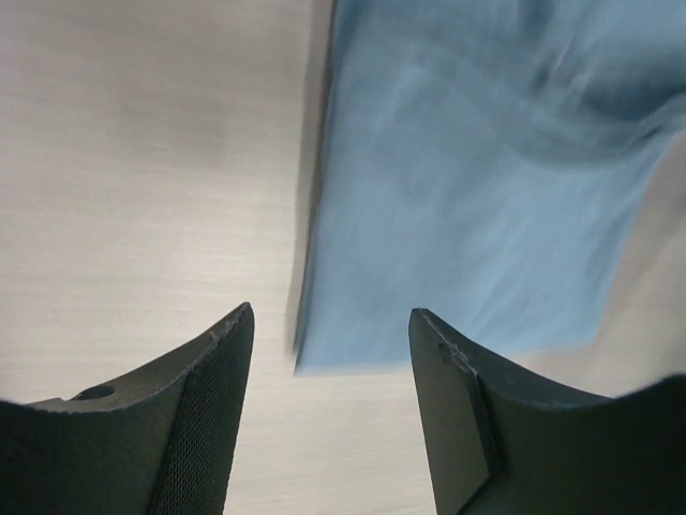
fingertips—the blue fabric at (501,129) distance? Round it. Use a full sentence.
The Euclidean distance from the gripper fingertips to the blue fabric at (501,129) is 16 centimetres.
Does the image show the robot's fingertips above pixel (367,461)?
Yes.
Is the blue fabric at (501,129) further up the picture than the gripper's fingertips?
Yes.
